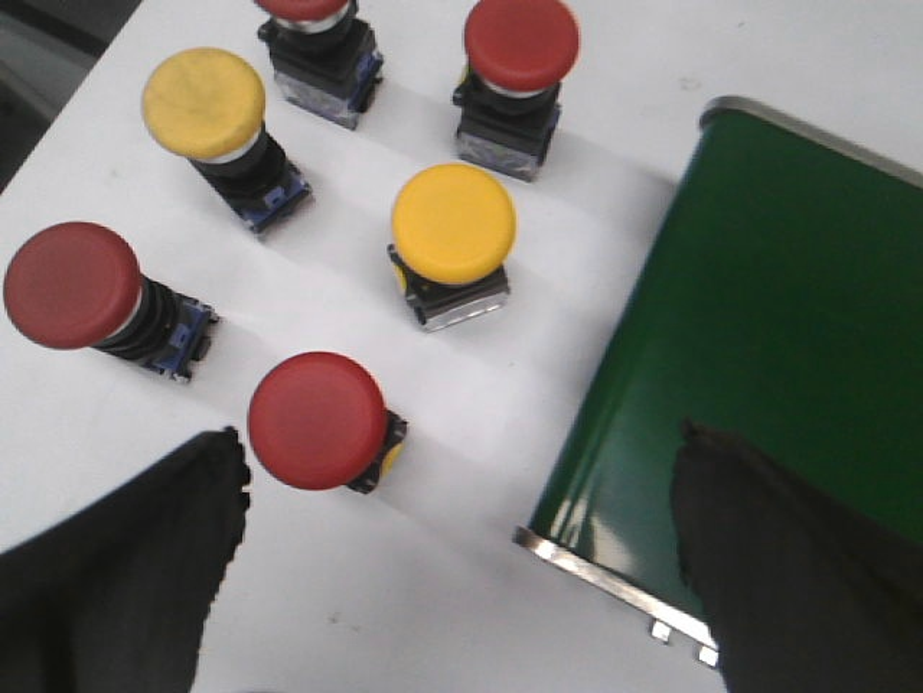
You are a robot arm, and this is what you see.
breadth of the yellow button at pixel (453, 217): 0.037 m.
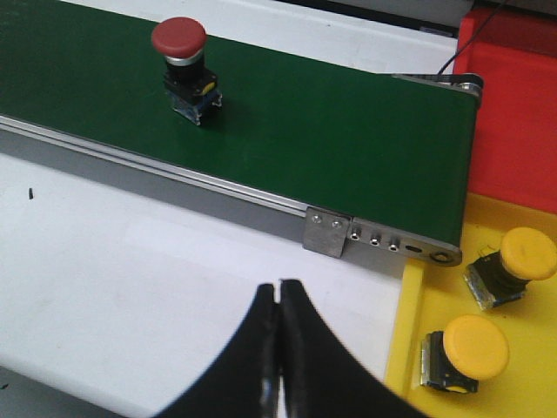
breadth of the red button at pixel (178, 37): 0.037 m.
